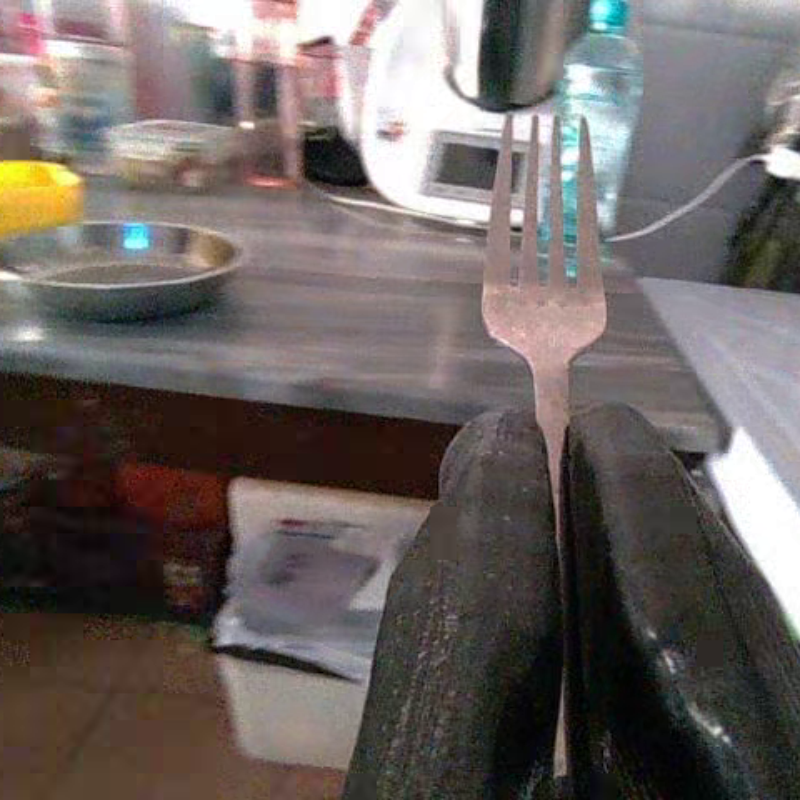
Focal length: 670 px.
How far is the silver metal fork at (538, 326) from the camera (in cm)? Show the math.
Real size ≈ 2.1 cm
Edges: (487, 326), (604, 326)
Size in pixels = 604 − 487 = 117 px
Depth = focal length × real size / size in pixels = 670 × 2.1 / 117 = 12.0 cm
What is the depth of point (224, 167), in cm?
77.8
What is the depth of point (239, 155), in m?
0.814
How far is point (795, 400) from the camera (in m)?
0.434
